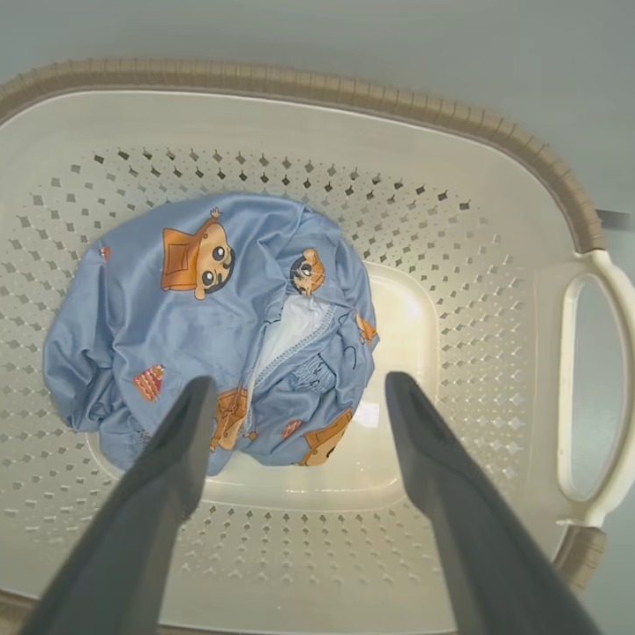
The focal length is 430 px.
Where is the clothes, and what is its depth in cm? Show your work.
Position in the image: (197, 318)
Edge pixels: (42, 352), (376, 318)
Span in pixels = sqrt((376 - 42)**2 + (352 - 318)**2) = 336 px
Real span ~ 20.6 cm
Depth = focal length * real span / span in pixels = 430 * 20.6 / 336 = 26.4 cm
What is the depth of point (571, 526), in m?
0.17
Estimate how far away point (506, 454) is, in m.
0.22
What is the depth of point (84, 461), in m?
0.26
